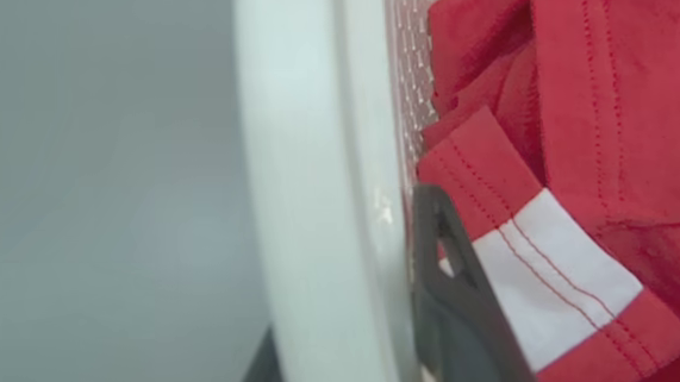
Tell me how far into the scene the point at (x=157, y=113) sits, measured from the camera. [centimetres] It's 41.0 cm away.
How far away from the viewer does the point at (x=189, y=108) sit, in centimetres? Somewhere near 41.1 cm.
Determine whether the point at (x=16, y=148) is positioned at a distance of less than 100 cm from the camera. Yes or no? yes
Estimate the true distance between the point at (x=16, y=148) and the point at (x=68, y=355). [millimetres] ~145 mm
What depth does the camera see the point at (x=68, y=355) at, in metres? Depth: 0.389 m.
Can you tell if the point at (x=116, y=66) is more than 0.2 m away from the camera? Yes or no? yes
